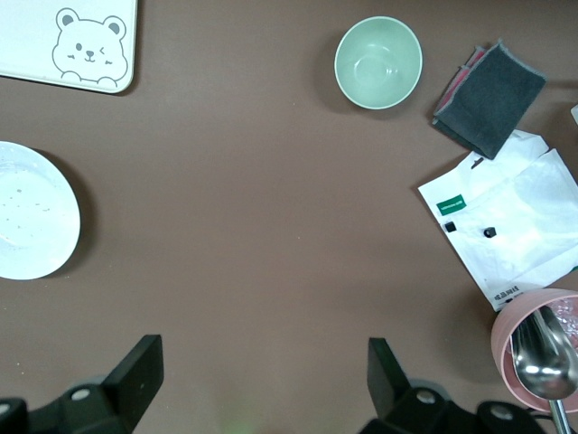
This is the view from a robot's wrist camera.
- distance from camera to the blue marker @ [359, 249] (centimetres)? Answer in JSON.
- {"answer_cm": null}
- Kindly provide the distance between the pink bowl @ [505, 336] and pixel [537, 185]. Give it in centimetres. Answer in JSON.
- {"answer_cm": 24.6}
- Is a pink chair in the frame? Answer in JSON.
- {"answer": false}
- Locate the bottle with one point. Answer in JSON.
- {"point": null}
